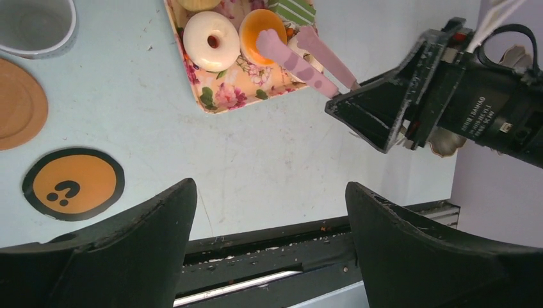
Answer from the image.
Q1. Suppose someone pokes the orange round coaster at x=23, y=99 so it slides right in the picture; does it go toward the centre or away from the centre of the frame?
A1. toward the centre

Q2. Starting from the middle of the photo, should the arm slide right or left to touch the orange round coaster at x=23, y=99?
A2. left

